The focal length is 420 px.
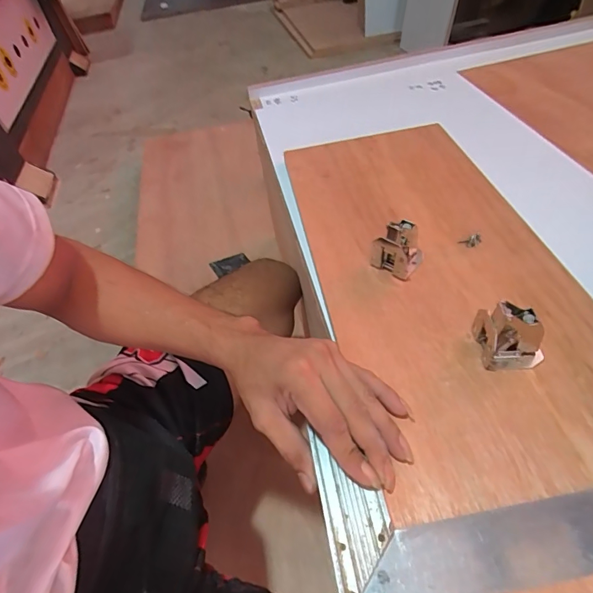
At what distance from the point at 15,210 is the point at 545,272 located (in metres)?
0.48

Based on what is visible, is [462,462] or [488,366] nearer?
[462,462]

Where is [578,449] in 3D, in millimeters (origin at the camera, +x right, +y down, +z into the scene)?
(205, 111, 301)

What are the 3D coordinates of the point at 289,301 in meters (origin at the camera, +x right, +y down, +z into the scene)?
(-0.011, 0.007, 0.657)

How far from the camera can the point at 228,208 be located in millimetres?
1231

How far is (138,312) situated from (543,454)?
0.36m

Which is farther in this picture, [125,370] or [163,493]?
[125,370]

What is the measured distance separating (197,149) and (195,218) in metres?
0.41

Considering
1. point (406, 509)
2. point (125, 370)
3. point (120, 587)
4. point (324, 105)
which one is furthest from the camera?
point (324, 105)

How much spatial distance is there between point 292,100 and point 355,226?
1.532 feet

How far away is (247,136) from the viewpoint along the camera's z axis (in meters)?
1.36

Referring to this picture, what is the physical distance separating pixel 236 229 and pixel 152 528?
86.7cm

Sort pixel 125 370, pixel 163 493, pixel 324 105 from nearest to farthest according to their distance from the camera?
1. pixel 163 493
2. pixel 125 370
3. pixel 324 105

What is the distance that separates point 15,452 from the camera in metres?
0.32

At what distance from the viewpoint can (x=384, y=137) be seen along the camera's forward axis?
62.2cm

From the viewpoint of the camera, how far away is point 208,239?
3.757 feet

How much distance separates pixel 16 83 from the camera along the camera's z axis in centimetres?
159.2

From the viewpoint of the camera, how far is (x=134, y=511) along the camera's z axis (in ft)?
1.16

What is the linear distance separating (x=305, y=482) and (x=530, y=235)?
0.35m

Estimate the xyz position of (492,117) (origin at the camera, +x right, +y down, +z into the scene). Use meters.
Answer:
(0.333, -0.305, 0.708)

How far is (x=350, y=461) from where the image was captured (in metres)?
0.29

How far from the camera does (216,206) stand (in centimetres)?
125.9

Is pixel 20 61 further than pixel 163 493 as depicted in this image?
Yes
